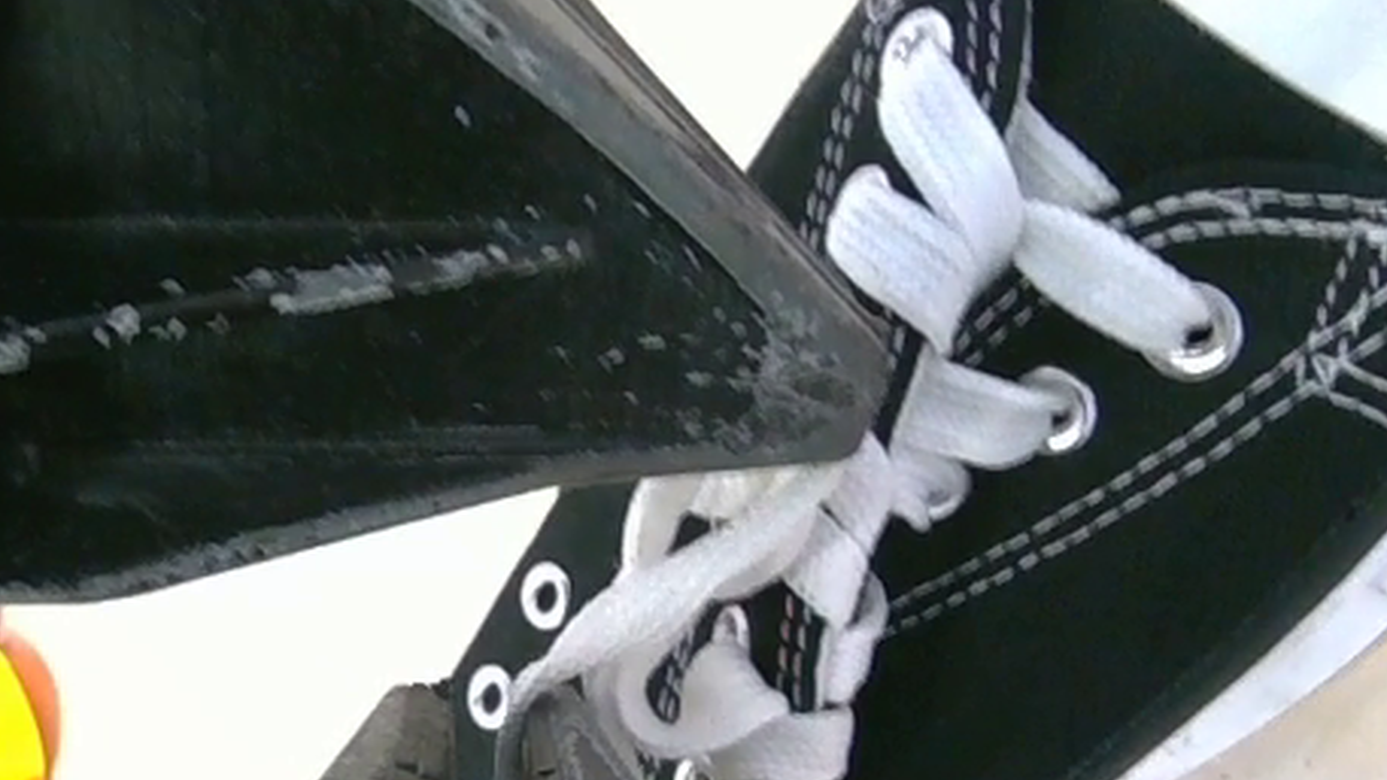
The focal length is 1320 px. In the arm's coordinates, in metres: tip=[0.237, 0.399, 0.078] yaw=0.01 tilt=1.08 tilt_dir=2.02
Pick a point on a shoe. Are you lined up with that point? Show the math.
Shoe: pixel (1279, 135)
Where the gripper would land if it went straight down: (481, 711)
Error right in the image ≈ 0.079 m
Error up in the image ≈ 0.056 m
Image right, in the arm's axes = (cos(yaw), sin(yaw)) = (cos(0.01), sin(0.01)) = (1.000, 0.010)
Image up, in the arm's axes = (-sin(yaw), cos(yaw)) = (-0.010, 1.000)
Move = error right × image right + error up × image up = 0.079 × (1.000, 0.010) + 0.056 × (-0.010, 1.000) = (0.078, 0.057) m
Goal = tip + move = (0.237, 0.399) + (0.078, 0.057) = (0.315, 0.456) m
Distance to move = √(0.078² + 0.057²) = 0.097 m
Lined up (within 0.02 m)? 0.097 ≥ 0.02, so no
